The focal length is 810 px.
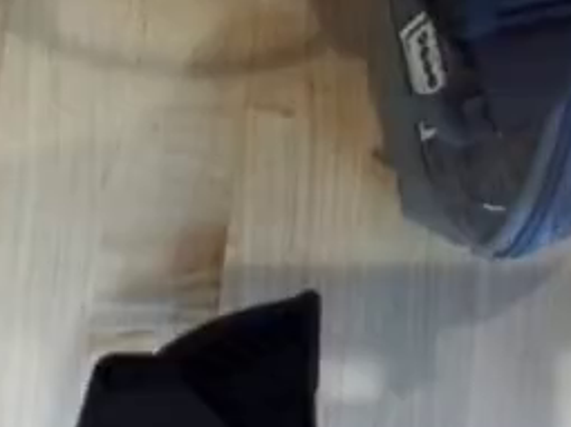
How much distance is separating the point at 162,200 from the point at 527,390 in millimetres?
148

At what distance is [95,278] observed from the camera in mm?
300

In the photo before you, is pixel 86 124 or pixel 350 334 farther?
pixel 86 124

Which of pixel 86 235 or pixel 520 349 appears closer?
pixel 520 349

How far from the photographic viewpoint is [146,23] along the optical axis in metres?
0.315

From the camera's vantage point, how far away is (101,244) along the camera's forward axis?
0.302 metres

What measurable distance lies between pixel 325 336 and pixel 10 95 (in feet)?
0.490

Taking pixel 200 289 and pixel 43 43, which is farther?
pixel 43 43

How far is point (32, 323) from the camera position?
0.299 meters

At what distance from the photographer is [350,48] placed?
30.6 cm

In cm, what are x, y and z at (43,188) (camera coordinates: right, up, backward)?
(-8.9, 0.9, -30.8)

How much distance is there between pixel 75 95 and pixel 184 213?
6.2 cm

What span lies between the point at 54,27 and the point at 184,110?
0.060 metres

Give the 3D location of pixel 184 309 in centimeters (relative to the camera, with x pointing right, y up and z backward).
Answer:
(-3.6, -3.5, -29.5)

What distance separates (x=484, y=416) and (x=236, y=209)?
0.381ft

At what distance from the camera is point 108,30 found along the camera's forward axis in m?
0.316

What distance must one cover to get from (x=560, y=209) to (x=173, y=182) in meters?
0.139

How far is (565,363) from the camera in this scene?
0.279m

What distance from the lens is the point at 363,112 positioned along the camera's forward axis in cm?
30.1

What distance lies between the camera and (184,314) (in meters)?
0.295

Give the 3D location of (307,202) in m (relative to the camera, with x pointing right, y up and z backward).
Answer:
(0.008, 0.004, -0.297)
